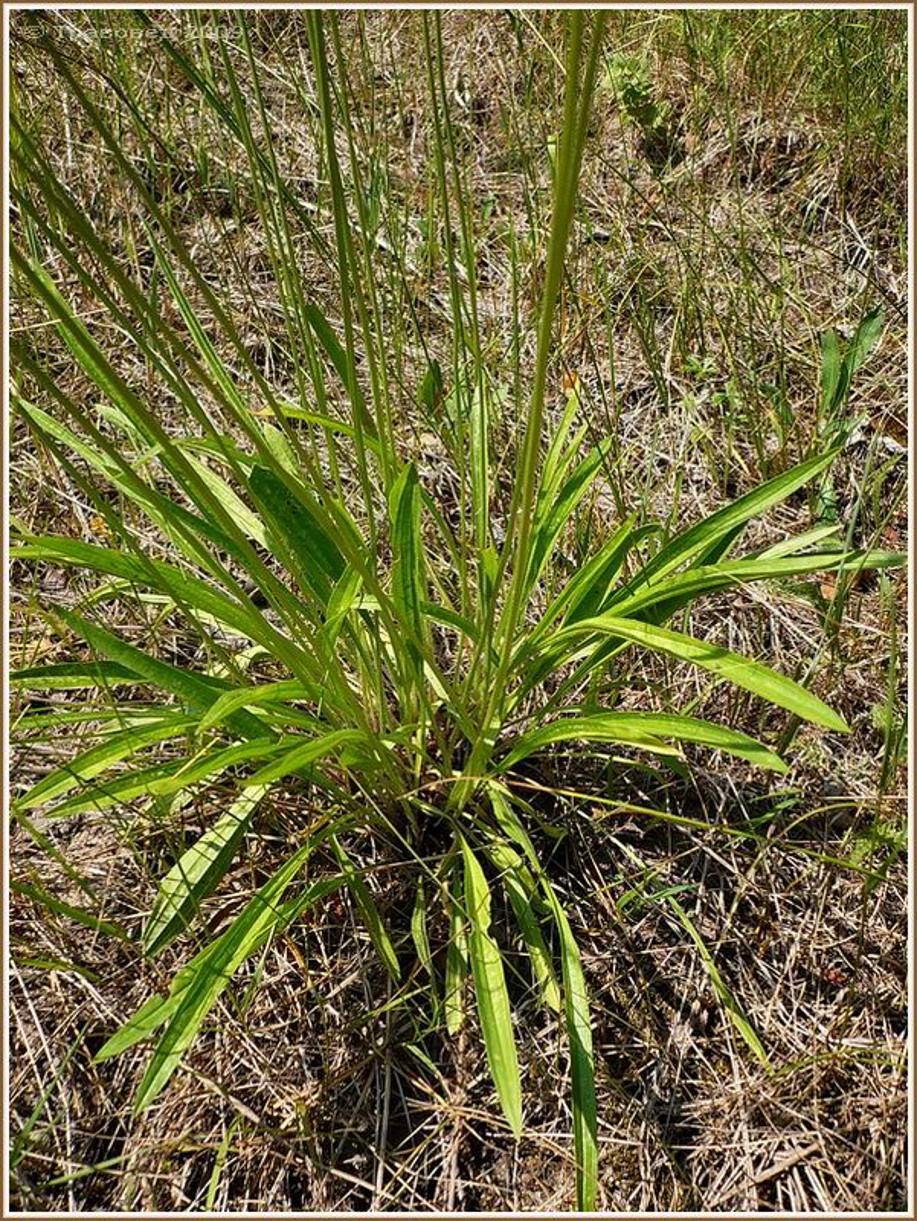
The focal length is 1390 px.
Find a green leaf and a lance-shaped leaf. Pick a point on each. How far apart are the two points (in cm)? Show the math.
Green leaf: at (579, 1055), depth ≈ 67.2 cm
Lance-shaped leaf: at (713, 663), depth ≈ 69.4 cm
Difference across the image ≈ 20.1 cm
Depth difference = 69.4 − 67.2 = 2.2 cm
Distance = √(difference across the image² + depth difference²) = √(20.1² + 2.2²) = 20.2 cm
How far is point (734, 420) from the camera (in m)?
0.93
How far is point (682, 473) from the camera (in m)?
0.93
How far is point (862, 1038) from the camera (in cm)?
72.3
